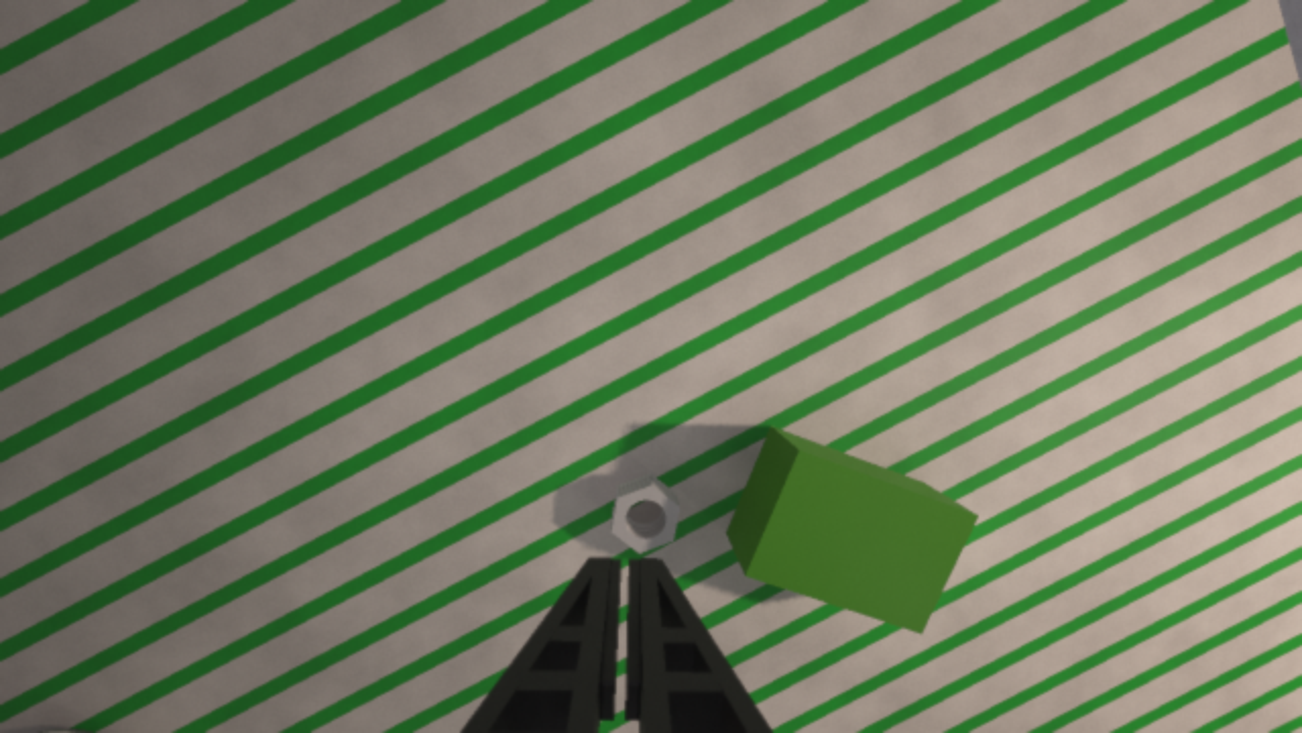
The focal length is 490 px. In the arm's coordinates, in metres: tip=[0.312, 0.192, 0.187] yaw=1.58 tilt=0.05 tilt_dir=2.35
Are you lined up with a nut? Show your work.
Nut: at (652, 530)
Going straight down, the gripper lands at: (621, 441)
Error right in the image ≈ 0.014 m
Error up in the image ≈ -0.036 m
Image right, in the arm's axes = (cos(yaw), sin(yaw)) = (cos(1.58), sin(1.58)) = (-0.009, 1.000)
Image up, in the arm's axes = (-sin(yaw), cos(yaw)) = (-1.000, -0.009)
Move = error right × image right + error up × image up = 0.014 × (-0.009, 1.000) + (-0.036) × (-1.000, -0.009) = (0.036, 0.014) m
New position = tip + move = (0.312, 0.192) + (0.036, 0.014) = (0.348, 0.206) m
Distance to move = √(0.036² + 0.014²) = 0.039 m
Lined up (within 0.02 m)? 0.039 ≥ 0.02, so no
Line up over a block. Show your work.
Block: at (847, 532)
Going straight down, the gripper lands at: (621, 441)
Error right in the image ≈ 0.085 m
Error up in the image ≈ -0.024 m
Image right, in the arm's axes = (cos(yaw), sin(yaw)) = (cos(1.58), sin(1.58)) = (-0.009, 1.000)
Image up, in the arm's axes = (-sin(yaw), cos(yaw)) = (-1.000, -0.009)
Move = error right × image right + error up × image up = 0.085 × (-0.009, 1.000) + (-0.024) × (-1.000, -0.009) = (0.023, 0.085) m
New position = tip + move = (0.312, 0.192) + (0.023, 0.085) = (0.335, 0.277) m
Distance to move = √(0.023² + 0.085²) = 0.088 m
Lined up before the move (within 0.02 m)? 0.088 ≥ 0.02, so no
